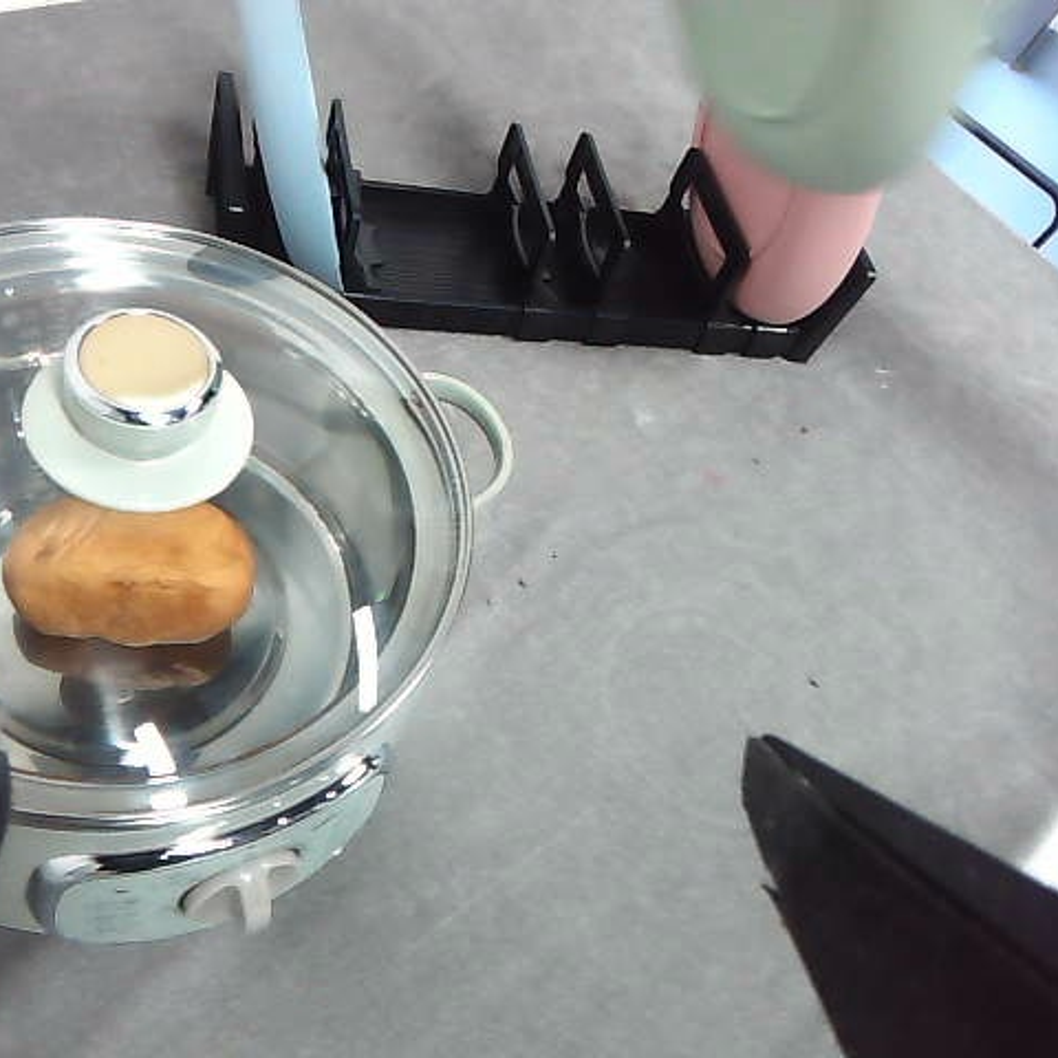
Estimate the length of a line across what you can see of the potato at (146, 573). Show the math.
Real size ≈ 9.3 cm
Opposite edges: (3, 567), (254, 579)
Size in the image = sqrt((254 - 3)^2 + (579 - 567)^2) = 251 px
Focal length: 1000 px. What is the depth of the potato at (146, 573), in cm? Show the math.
Distance from the camera = focal length * real size / size in the image = 1000 * 9.3 / 251 = 37.1 cm
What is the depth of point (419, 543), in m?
0.372
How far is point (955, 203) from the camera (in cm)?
86.7
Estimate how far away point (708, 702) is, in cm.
51.4
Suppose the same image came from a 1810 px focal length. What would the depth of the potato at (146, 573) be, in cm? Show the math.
Distance from the camera = focal length * real size / size in the image = 1810 * 9.3 / 251 = 67.1 cm
